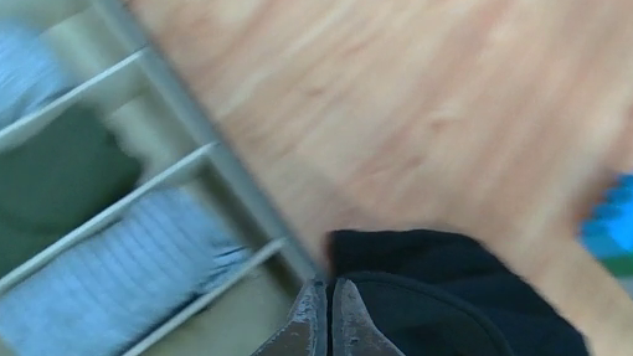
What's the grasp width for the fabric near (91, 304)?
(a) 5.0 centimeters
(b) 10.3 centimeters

(a)

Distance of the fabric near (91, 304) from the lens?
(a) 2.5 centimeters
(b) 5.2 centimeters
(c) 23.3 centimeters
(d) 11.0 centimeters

(c)

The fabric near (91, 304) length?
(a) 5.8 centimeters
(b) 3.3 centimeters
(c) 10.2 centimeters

(c)

